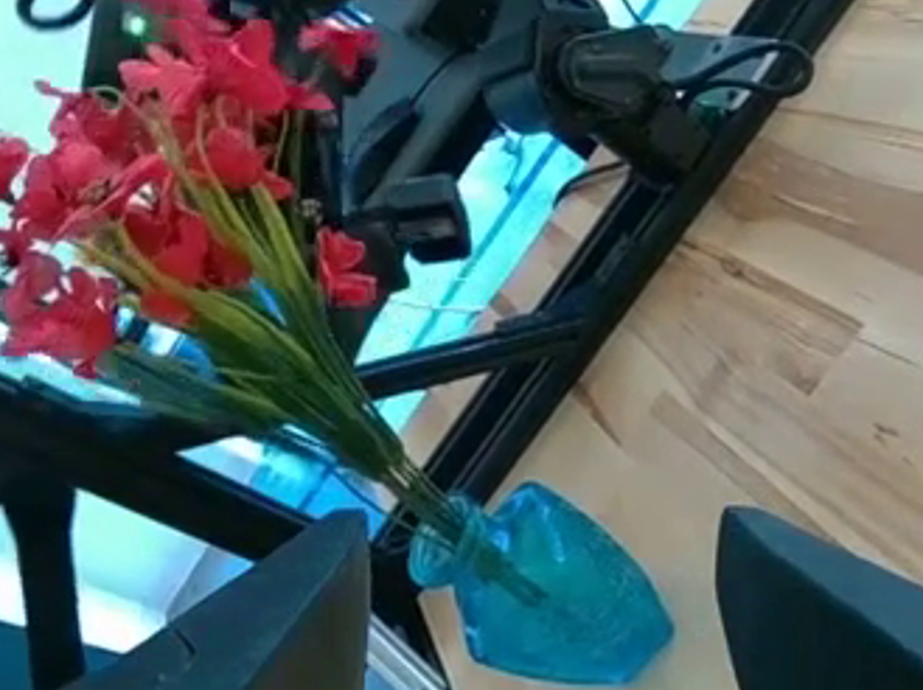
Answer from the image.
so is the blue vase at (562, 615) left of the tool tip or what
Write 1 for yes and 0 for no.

0

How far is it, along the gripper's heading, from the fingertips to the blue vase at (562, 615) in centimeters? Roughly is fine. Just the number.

24

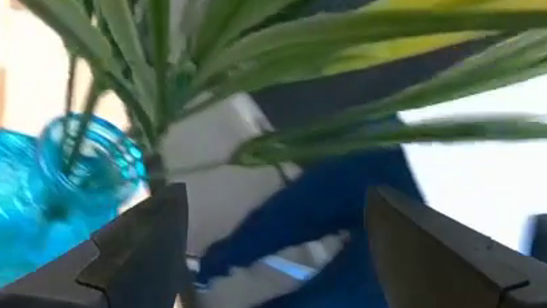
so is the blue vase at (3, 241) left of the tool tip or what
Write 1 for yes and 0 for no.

1

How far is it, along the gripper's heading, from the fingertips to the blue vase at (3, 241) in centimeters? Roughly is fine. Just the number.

6

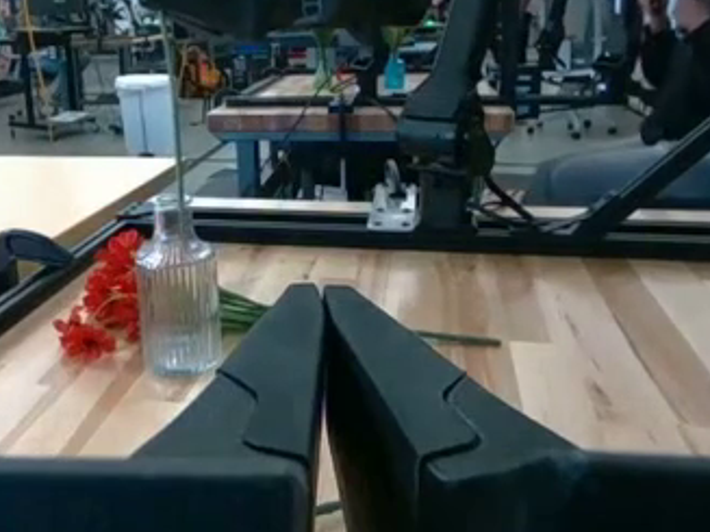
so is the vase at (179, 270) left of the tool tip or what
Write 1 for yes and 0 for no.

1

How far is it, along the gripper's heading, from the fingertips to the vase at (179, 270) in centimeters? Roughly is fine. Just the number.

33

